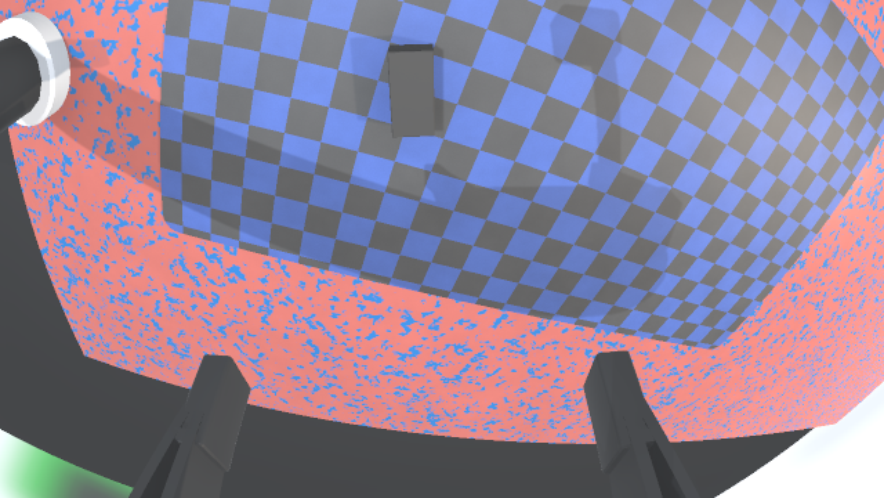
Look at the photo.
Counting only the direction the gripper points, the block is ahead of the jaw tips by 179 millimeters.
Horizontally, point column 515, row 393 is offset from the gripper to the right.
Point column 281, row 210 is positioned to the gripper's left.
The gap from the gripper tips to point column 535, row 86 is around 213 millimeters.
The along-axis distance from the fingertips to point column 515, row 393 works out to 200 millimeters.
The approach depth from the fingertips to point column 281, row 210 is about 195 millimeters.
